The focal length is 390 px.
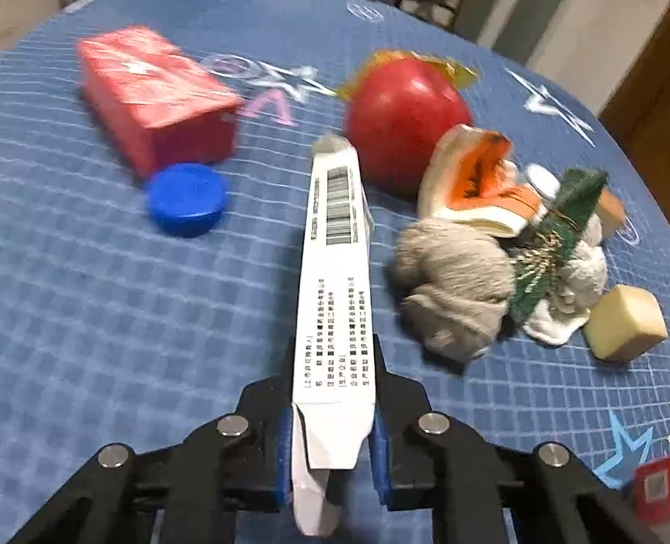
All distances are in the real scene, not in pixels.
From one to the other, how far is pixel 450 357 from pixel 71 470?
0.478 ft

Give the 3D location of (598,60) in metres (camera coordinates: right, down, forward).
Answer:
(1.516, -1.193, 1.621)

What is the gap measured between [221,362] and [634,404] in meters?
0.218

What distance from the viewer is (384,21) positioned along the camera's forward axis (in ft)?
1.293

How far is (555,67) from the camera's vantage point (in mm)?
1972

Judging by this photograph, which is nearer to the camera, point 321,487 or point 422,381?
point 321,487

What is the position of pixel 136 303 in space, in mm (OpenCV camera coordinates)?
(-73, 12, 131)

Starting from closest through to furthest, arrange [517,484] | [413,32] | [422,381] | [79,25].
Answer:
[517,484]
[422,381]
[79,25]
[413,32]

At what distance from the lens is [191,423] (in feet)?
0.371

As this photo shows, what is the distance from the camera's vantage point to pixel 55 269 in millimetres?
127

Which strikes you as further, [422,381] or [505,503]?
[422,381]

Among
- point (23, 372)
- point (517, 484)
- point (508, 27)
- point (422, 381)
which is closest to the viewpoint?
point (517, 484)

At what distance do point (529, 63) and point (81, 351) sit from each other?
2.728 meters

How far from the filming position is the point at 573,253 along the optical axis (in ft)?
0.566

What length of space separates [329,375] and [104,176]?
0.147 metres

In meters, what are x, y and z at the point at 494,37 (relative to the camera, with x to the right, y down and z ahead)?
(0.987, -1.439, 1.953)

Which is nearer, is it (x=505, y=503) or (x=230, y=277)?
(x=505, y=503)

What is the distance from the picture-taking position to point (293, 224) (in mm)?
175

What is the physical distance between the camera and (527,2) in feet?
5.655

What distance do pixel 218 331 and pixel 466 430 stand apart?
93mm

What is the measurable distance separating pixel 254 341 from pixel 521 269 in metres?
0.115

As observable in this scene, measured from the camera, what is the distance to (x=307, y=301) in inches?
4.25

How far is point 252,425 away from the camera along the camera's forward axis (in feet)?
0.254
